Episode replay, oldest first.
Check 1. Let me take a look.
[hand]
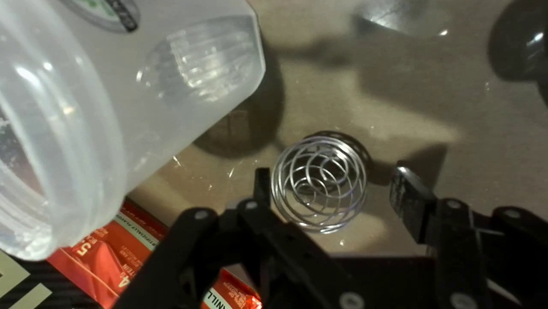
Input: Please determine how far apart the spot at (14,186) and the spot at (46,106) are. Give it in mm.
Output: 77
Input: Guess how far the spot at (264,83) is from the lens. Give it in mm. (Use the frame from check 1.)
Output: 189
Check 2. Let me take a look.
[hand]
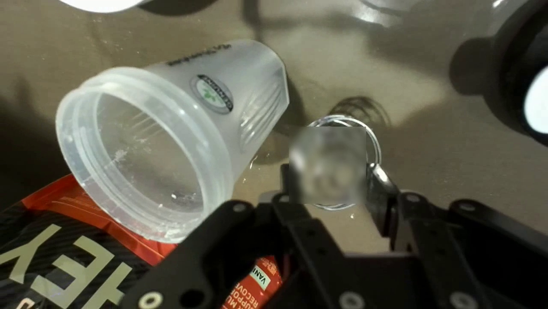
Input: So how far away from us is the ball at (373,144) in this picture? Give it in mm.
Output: 241
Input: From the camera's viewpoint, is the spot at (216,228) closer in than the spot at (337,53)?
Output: Yes.
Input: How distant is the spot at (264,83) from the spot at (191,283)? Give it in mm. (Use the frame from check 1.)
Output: 126
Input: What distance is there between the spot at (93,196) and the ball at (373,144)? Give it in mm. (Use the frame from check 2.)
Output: 191
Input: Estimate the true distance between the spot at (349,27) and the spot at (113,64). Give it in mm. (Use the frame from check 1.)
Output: 113
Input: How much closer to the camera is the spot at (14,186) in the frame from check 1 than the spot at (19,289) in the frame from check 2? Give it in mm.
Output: 120
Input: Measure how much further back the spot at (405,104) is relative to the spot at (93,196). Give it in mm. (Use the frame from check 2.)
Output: 40
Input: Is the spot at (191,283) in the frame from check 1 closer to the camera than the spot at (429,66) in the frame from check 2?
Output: Yes.
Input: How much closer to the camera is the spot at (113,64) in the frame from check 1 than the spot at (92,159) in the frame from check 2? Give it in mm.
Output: 86
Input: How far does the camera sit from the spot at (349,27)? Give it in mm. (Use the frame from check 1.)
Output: 155
